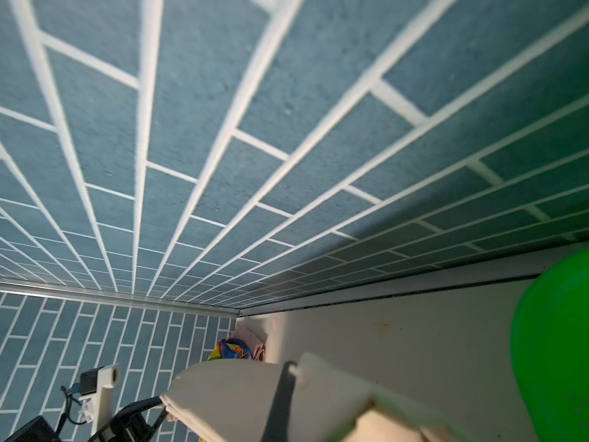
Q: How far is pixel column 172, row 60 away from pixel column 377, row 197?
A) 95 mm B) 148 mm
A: B) 148 mm
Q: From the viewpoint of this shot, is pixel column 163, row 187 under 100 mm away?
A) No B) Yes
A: A) No
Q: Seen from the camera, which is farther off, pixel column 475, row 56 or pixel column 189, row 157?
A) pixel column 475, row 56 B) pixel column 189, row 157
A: B) pixel column 189, row 157
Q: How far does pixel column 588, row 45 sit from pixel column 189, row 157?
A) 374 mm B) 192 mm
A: B) 192 mm
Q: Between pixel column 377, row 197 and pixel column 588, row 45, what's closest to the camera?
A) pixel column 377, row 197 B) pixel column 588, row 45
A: B) pixel column 588, row 45
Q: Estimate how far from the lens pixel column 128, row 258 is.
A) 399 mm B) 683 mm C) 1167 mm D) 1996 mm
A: A) 399 mm
